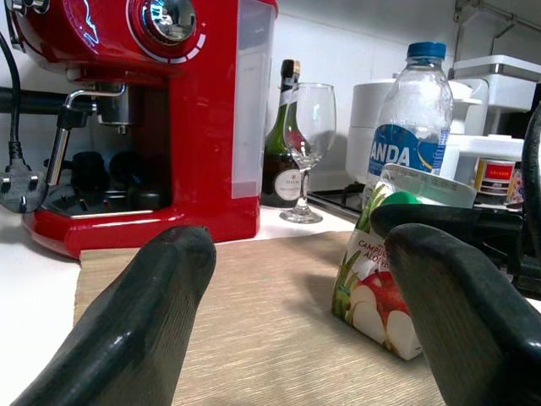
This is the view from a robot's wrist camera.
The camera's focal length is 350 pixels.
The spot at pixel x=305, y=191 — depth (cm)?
It's 51.9 cm away.

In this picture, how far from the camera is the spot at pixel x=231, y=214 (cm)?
It's roughly 39.7 cm from the lens.

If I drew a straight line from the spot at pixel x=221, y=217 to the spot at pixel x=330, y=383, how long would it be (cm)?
23.8 cm

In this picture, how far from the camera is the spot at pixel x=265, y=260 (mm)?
Maybe 355 mm.

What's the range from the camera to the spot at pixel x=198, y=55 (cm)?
The spot at pixel x=198, y=55 sits about 33.7 cm away.

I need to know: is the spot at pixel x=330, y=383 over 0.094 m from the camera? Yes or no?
Yes

